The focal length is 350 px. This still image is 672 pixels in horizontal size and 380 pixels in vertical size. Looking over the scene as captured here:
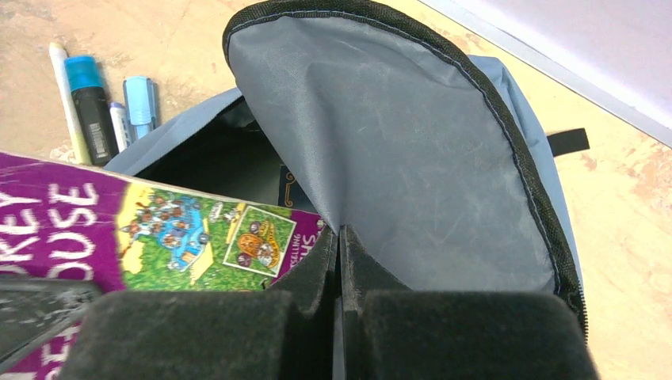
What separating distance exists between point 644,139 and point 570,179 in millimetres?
119

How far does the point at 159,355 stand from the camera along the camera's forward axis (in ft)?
0.10

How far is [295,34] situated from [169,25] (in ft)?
0.84

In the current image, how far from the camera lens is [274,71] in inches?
6.33

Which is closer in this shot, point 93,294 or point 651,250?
point 93,294

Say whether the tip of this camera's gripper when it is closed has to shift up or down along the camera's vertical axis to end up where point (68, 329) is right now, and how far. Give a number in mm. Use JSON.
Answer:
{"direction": "down", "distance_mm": 46}

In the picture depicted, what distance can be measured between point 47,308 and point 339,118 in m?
0.15

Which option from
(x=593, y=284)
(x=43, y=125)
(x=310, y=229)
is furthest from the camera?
(x=593, y=284)

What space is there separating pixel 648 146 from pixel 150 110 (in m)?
0.56

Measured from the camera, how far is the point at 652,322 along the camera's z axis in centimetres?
38.5

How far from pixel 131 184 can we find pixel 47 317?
0.215 feet

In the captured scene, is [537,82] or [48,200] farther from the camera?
[537,82]

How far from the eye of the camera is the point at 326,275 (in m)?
0.09

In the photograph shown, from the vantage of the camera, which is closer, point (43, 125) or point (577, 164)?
point (43, 125)

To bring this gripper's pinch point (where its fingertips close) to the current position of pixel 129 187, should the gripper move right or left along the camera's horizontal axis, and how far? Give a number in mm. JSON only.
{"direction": "left", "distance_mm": 100}

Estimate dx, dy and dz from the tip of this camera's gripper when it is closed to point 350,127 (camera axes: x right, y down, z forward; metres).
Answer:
(0.006, -0.051, 0.028)

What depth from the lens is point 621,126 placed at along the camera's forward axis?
1.354 ft

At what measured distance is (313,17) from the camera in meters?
0.18

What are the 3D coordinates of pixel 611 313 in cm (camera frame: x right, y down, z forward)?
(30.1, 13.1, 38.0)

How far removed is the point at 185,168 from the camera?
296 millimetres

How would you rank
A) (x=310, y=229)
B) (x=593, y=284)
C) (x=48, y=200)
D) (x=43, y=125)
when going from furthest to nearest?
(x=593, y=284), (x=43, y=125), (x=310, y=229), (x=48, y=200)

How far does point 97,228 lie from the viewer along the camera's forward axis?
0.16 m

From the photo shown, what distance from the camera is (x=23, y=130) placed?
32.2cm

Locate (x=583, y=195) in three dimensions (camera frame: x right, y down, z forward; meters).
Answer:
(0.278, -0.001, 0.393)

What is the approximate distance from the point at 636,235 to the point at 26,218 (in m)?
0.54

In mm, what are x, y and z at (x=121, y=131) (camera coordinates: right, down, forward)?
(-209, -61, 323)

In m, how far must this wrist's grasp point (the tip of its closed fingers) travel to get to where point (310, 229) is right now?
0.07
